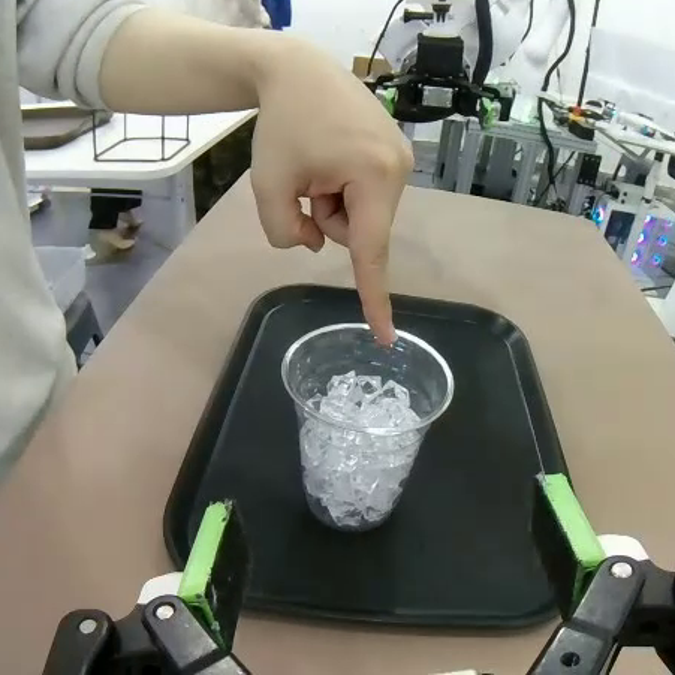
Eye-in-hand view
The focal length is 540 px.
1. Tell me whether the black tray @ <451, 562> needs to go down or up in the image to reach the iced cup.
Up.
2. Is the iced cup less broad than 5.1 cm? (Y/N)
N.
3. Should the black tray @ <451, 562> be slid right or left to be centred horizontally, assuming the camera doesn't move?
Left.
